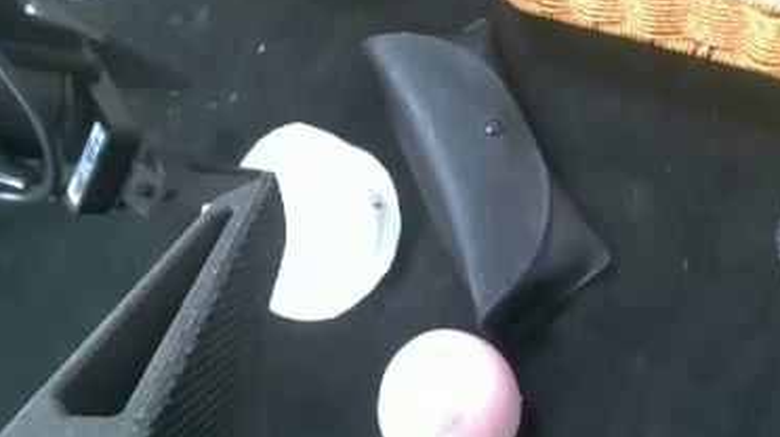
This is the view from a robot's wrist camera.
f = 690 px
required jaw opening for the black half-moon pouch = 62 mm
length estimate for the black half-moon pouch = 160 mm
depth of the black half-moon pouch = 323 mm
